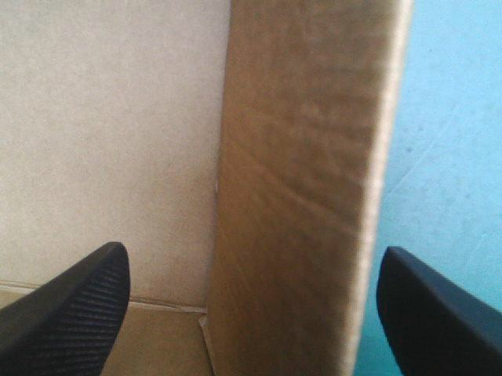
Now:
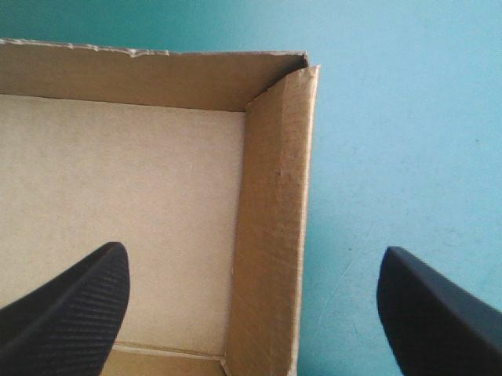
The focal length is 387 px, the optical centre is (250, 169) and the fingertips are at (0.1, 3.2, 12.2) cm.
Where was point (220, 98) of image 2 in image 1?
out of view
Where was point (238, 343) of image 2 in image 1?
[223, 311]
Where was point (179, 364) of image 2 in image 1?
[131, 320]
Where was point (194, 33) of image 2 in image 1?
out of view
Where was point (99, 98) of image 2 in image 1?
out of view
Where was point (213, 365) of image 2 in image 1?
[184, 323]
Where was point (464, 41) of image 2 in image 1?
out of view
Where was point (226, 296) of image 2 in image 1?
[204, 223]
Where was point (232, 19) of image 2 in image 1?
out of view
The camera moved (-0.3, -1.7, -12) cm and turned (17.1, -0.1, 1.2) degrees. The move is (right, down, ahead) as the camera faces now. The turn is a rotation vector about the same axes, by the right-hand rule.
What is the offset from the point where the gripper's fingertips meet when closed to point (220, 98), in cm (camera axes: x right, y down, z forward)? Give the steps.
Same point in image 1: out of view, so can't triangulate
Estimated depth ≈ 25.3 cm
Right of the camera = (x - centre x) * depth / focal length = (220 - 250) * 25.3 / 387 = -2.0 cm
Down from the camera = (y - centre y) * depth / focal length = (98 - 169) * 25.3 / 387 = -4.6 cm
Offset = (right, down, depth) - fingertips = (-2.0, -4.6, 25.3) - (0.1, 3.2, 12.2) = (-2.1, -7.8, 13.1) cm
Is that point where the fingertips would close? no
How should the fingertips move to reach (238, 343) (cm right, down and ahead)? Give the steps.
Same point in image 1: (223, 311)
Lens distortion: small
Without the rotation = (223, 311) rotated by (-17.1, 0.1, -1.2) degrees = (224, 464)
Disparity in y = 464 - 343 = 121 px
Pixels from centre = 464 - 169 = 295 px
Depth = (focal length * move down - pixels from centre * move ahead) / disparity = (387 * (-1.7) - 295 * (-12)) / 121 = (-657.9 - (-3540)) / 121 = 2882.1 / 121 = 23.8 cm
Right of the camera = (x - centre x) * depth / focal length = (238 - 250) * 23.8 / 387 = -0.7 cm
Down from the camera = (y - centre y) * depth / focal length = (343 - 169) * 23.8 / 387 = 10.7 cm
Offset = (right, down, depth) - fingertips = (-0.7, 10.7, 23.8) - (0.1, 3.2, 12.2) = (-0.8, 7.5, 11.6) cm
Is that point where the fingertips would close? no
